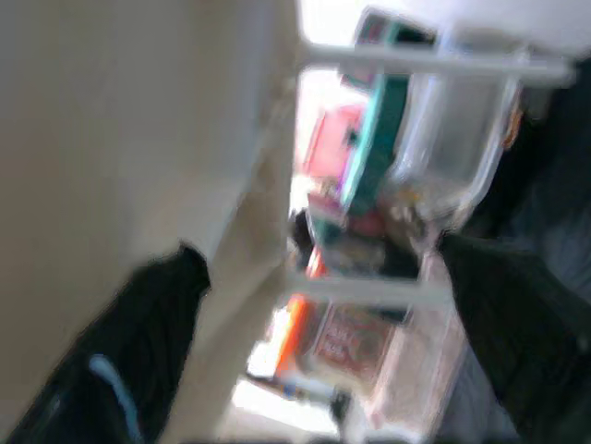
Behind point column 489, row 282, at a greater camera distance, sits point column 495, row 149, by 61.1 centimeters.
The distance from the camera to point column 464, row 298 is 8.8 centimeters.
From the viewpoint of this photo, point column 142, row 361 is 6.7 centimeters away.
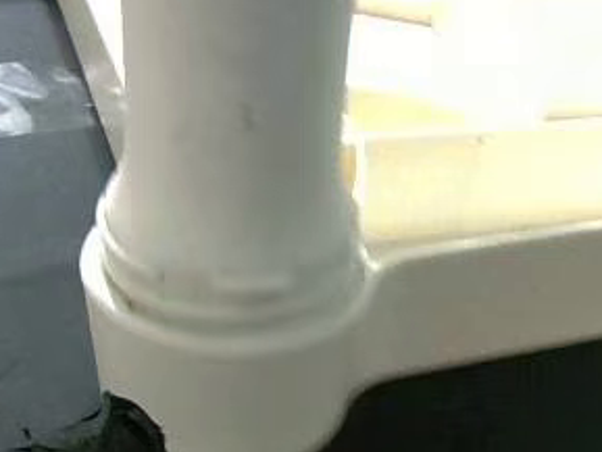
Behind point column 130, row 450, at a greater camera distance, sits point column 34, row 250, by 12.7 centimeters.
The distance from the camera to point column 203, row 13 is 11.1 centimeters.
From the viewpoint of this photo, point column 46, row 382 is 18.0 centimeters away.
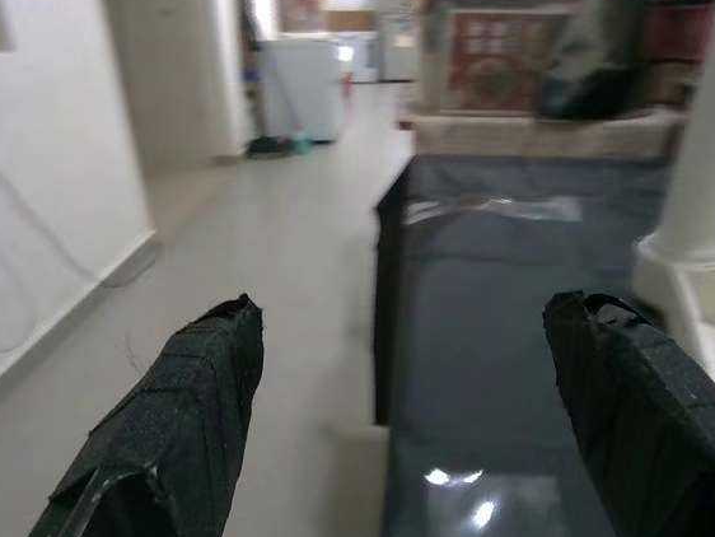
Behind point column 710, row 55, at a greater camera distance, sits point column 554, row 43, by 63.6 centimeters.
The distance from the camera to point column 416, row 160 is 67.5 centimeters.
From the viewpoint of this photo, point column 225, row 475 is 8.1 centimeters away.
